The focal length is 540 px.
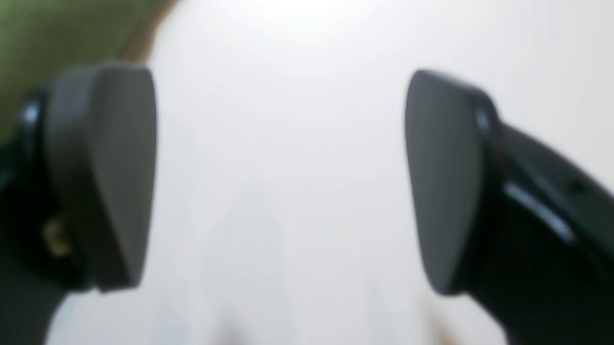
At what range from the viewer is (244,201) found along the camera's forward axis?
172 millimetres

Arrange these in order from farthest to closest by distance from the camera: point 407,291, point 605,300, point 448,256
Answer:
1. point 407,291
2. point 448,256
3. point 605,300

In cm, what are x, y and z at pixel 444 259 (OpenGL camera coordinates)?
(2.3, -1.4, -9.2)

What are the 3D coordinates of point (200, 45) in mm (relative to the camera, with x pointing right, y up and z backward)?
(-37, 44, -179)

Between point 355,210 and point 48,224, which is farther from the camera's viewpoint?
point 355,210

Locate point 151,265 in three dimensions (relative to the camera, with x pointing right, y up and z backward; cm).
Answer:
(-5.1, -3.0, -17.3)

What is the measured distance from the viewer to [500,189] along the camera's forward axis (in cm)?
7.9

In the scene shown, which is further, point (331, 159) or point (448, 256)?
point (331, 159)

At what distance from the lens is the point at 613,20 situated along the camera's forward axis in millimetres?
169

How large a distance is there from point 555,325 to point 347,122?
0.107 meters

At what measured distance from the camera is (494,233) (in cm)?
8.3

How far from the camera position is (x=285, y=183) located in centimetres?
17.2

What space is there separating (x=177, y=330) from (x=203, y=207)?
0.040 meters

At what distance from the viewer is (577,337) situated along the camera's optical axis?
0.070 metres

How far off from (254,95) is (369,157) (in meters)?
0.043

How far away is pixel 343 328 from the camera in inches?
6.53

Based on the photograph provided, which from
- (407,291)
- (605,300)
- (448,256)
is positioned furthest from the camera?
(407,291)

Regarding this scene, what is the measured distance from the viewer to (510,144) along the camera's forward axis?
0.084 meters

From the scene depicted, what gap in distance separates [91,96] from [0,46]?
9.3cm

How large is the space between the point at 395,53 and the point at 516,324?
110 millimetres

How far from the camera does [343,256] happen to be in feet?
0.552

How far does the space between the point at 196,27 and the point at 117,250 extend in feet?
0.374

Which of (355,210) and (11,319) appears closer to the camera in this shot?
(11,319)
